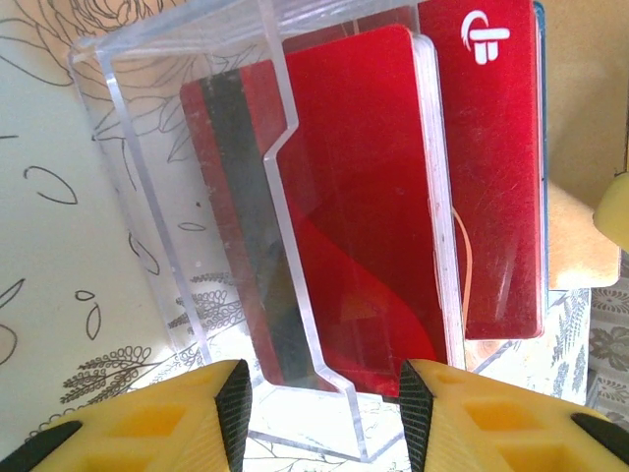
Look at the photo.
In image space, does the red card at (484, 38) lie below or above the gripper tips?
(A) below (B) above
B
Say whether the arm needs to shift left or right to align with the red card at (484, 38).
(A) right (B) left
A
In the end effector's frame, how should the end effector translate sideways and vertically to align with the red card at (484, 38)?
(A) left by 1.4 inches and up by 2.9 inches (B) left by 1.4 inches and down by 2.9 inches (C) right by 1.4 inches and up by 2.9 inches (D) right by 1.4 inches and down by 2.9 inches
C
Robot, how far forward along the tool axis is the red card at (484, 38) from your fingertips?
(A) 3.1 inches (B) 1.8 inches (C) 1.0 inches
C
